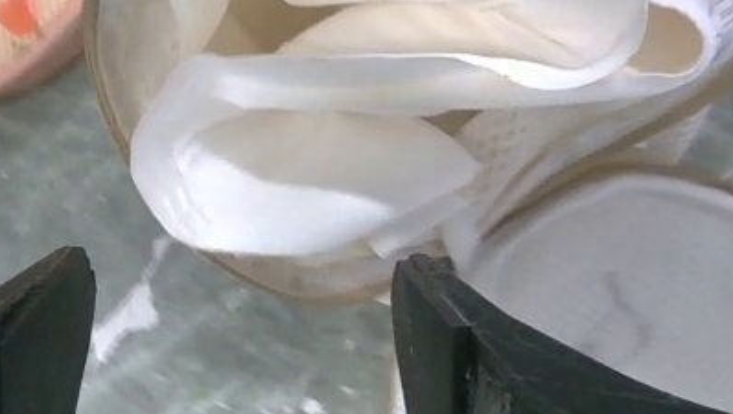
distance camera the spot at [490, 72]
About 5.7 inches.
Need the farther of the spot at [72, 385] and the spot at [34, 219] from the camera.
The spot at [34, 219].
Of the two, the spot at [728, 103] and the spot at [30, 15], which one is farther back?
The spot at [728, 103].
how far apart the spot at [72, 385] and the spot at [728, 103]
About 11.6 inches.
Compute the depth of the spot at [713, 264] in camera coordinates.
About 13.3 inches.
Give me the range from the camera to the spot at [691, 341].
About 13.3 inches.
